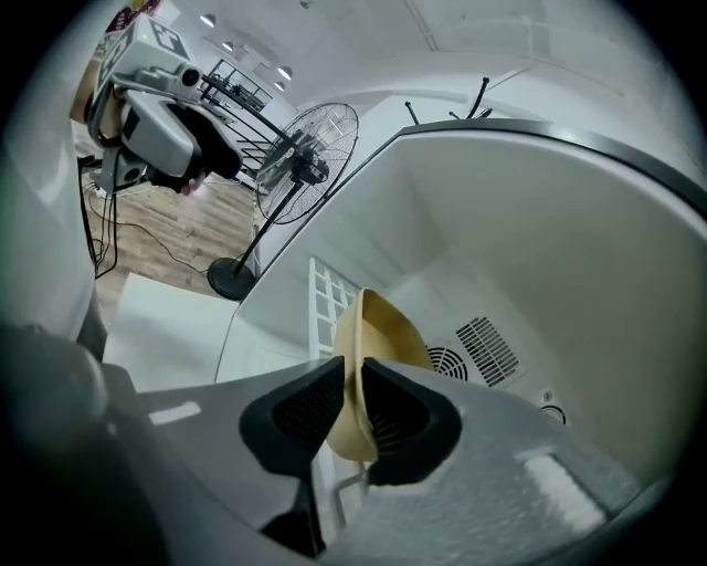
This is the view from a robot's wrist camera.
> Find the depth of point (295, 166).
82.1 cm.
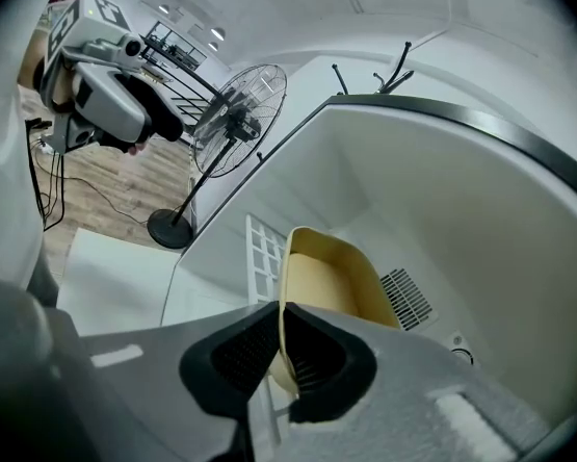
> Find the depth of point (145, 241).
95.8 cm.
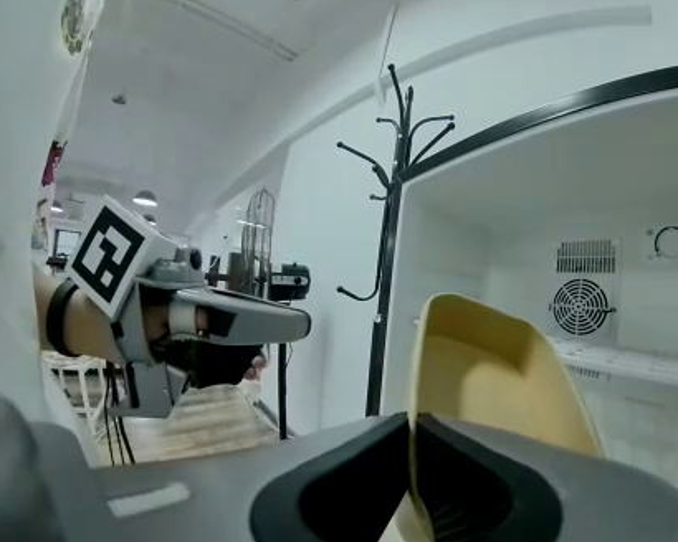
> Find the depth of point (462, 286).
37.6 cm.
